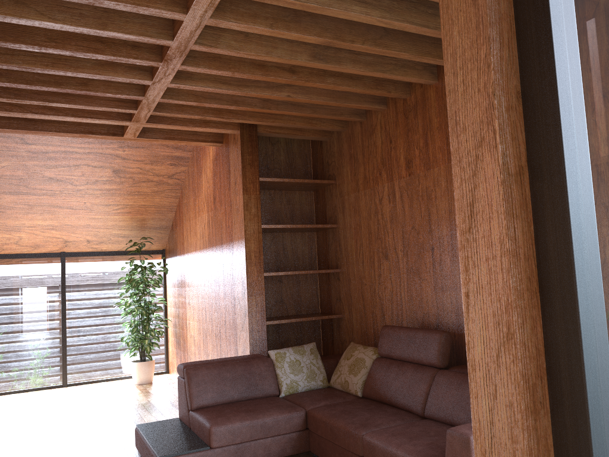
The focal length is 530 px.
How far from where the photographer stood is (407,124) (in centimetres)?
362

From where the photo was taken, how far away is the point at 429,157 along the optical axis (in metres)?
3.42

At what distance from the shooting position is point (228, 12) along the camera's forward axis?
7.95 ft

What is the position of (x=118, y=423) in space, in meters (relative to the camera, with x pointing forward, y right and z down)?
(4.33, -1.60, 1.57)

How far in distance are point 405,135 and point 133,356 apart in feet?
15.0

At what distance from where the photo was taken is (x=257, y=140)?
4.22 m

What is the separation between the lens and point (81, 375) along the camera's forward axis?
619 cm

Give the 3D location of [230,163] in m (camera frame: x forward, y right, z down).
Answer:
(4.38, -0.69, -0.56)

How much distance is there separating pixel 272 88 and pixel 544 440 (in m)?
3.01

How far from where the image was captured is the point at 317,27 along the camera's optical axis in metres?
2.63

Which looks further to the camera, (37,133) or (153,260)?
(153,260)

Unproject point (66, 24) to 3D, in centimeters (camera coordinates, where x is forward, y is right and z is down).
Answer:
(236, -111, -93)

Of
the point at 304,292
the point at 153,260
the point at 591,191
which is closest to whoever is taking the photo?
the point at 591,191

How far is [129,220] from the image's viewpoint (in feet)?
20.0

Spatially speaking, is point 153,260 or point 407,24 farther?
point 153,260

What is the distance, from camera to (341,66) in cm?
301

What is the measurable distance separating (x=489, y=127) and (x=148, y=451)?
9.69 feet

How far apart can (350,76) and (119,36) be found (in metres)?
1.45

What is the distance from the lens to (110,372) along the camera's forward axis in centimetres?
634

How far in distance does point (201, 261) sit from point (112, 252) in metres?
1.86

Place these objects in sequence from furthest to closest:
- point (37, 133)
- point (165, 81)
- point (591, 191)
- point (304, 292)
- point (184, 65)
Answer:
point (304, 292) → point (37, 133) → point (165, 81) → point (184, 65) → point (591, 191)

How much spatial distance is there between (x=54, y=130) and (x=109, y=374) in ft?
11.4
